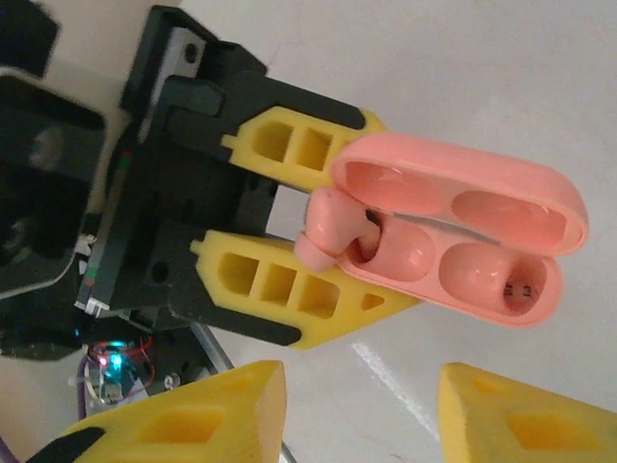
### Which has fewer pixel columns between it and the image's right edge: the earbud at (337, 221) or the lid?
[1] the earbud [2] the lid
2

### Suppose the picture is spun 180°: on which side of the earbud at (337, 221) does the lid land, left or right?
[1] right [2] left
2

